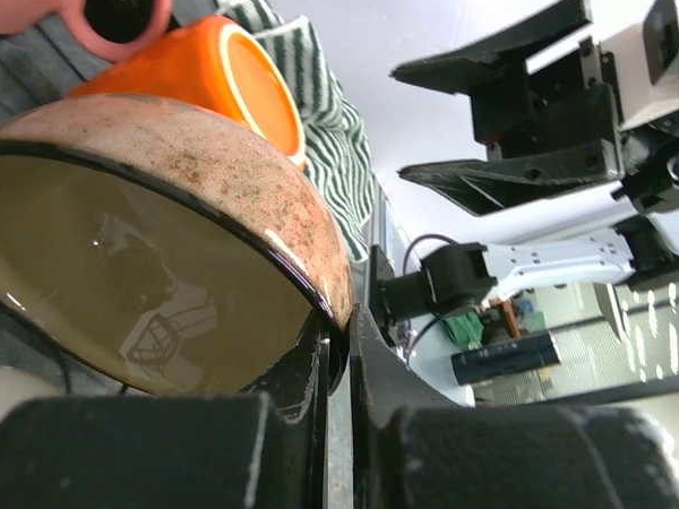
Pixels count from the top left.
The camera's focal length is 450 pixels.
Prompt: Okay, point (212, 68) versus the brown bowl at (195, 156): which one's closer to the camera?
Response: The brown bowl at (195, 156).

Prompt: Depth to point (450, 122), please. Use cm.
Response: Depth: 77.0 centimeters.

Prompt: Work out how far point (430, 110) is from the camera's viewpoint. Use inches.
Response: Somewhere near 29.8 inches.

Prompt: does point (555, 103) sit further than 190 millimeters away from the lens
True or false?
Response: true

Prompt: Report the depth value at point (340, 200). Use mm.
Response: The camera is 562 millimeters from point (340, 200).

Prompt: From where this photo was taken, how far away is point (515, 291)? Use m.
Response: That's 0.569 meters.

